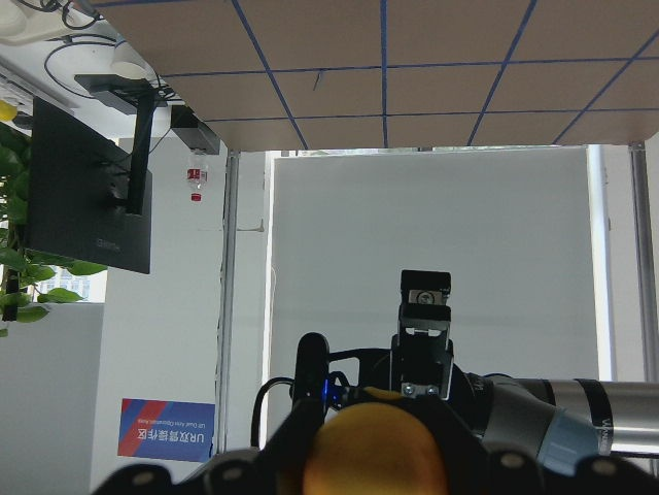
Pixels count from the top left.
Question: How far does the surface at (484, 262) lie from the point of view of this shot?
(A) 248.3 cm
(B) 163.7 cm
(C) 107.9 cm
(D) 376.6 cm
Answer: A

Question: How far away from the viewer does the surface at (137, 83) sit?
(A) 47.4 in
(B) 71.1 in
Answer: A

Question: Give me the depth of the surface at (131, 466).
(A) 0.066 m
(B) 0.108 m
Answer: B

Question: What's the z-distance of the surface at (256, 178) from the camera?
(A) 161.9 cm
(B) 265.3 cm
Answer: B

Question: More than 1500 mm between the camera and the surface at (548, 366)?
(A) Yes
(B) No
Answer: A

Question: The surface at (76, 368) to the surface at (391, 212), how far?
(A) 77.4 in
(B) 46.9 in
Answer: A

